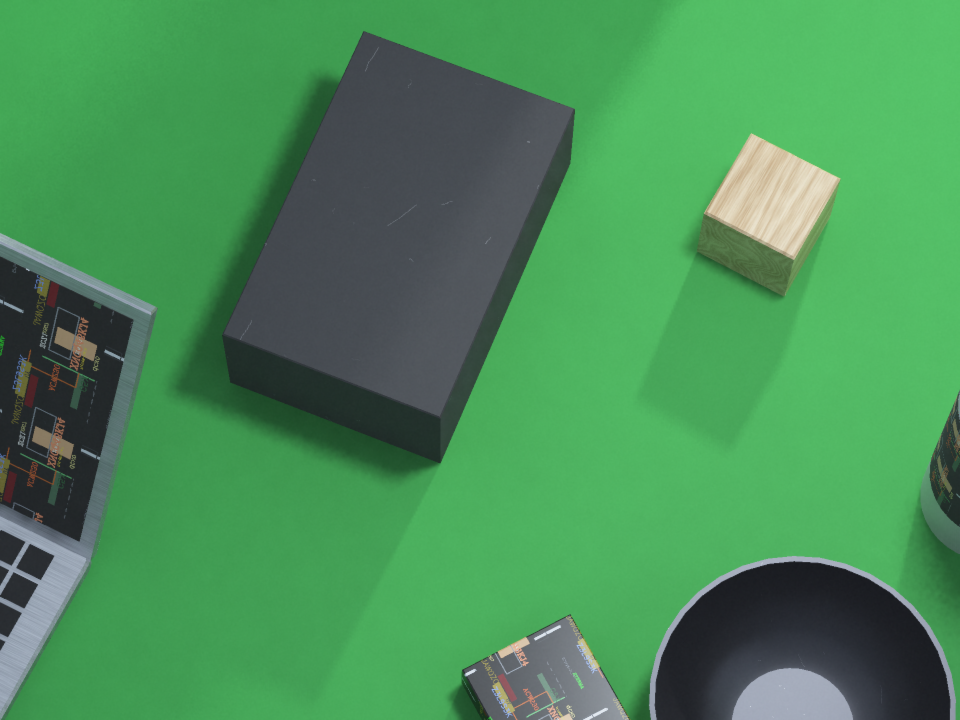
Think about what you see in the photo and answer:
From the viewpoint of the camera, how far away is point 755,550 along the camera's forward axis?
1.890 metres

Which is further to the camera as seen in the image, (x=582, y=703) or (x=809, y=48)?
(x=809, y=48)

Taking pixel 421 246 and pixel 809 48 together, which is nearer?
pixel 421 246

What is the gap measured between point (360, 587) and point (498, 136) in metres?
0.273

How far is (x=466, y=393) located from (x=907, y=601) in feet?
0.932

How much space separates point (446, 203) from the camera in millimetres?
1881

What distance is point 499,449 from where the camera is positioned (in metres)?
1.910

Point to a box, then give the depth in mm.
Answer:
[399,246], 1871 mm

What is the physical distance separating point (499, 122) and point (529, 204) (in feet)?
0.180

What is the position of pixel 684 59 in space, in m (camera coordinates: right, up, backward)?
(0.125, 0.184, -2.003)

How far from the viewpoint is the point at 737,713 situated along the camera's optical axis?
185.0 cm

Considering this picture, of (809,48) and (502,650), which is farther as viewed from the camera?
(809,48)

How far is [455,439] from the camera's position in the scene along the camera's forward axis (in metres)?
1.912

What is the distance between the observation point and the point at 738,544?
1.891m

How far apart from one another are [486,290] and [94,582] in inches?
11.07

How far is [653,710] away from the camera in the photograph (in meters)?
1.796

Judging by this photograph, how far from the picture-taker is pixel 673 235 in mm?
1960

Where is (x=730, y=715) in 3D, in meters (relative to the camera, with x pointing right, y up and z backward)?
(0.142, -0.201, -1.850)
